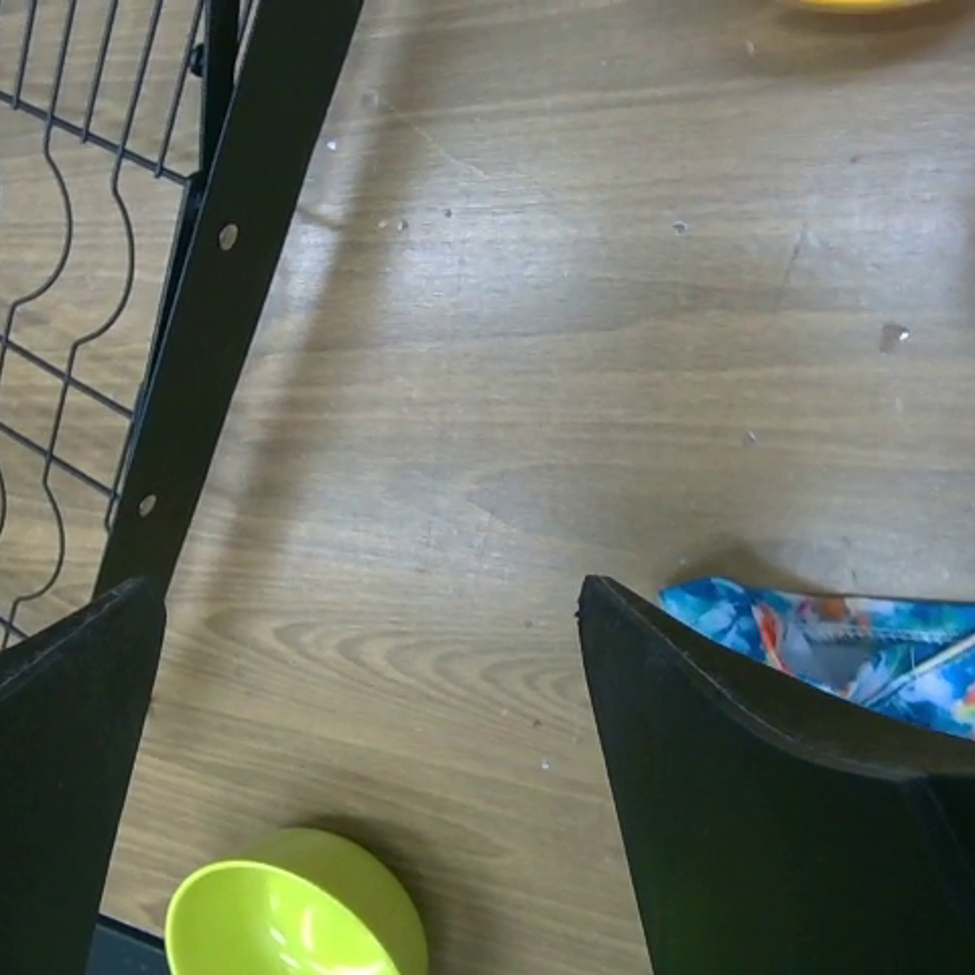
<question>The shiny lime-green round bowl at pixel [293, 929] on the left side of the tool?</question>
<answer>Yes</answer>
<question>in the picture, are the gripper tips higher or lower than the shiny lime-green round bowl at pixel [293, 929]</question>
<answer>Higher</answer>
